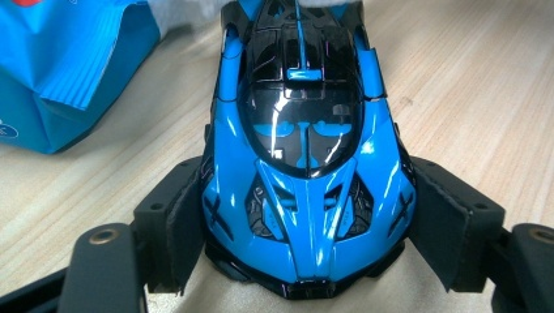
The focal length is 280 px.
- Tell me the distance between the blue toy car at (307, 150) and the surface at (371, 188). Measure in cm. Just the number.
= 2.3
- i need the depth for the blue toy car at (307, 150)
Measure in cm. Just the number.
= 9.2
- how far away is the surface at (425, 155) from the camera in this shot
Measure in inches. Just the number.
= 4.7
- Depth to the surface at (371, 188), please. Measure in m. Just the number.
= 0.087
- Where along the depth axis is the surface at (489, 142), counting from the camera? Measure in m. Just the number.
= 0.124
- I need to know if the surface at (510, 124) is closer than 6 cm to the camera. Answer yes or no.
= No
